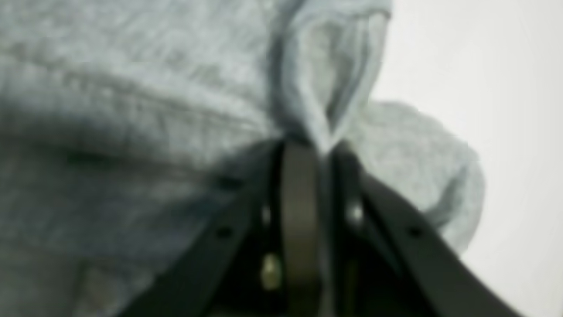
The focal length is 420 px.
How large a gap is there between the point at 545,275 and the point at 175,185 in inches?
10.24

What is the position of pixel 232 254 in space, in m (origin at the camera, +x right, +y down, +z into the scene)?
(-0.009, 0.018, 0.077)

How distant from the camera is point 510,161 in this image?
9.09 inches

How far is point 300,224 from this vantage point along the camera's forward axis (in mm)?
93

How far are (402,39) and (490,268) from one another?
15.1 cm

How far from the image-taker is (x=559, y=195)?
9.88 inches

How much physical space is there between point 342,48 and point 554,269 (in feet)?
0.80

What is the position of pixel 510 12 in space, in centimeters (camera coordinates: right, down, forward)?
(11.5, -7.3, 20.8)

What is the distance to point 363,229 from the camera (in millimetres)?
91

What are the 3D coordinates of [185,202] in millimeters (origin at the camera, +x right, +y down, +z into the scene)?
(-27, 13, 123)

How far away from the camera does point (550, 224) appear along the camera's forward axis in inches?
9.97

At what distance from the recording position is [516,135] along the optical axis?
0.23m

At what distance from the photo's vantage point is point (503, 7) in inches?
8.11

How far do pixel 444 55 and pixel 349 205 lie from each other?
140 millimetres

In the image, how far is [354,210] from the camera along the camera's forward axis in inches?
3.67

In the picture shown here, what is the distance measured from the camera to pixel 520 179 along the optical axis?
0.776 feet

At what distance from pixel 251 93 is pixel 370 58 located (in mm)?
35
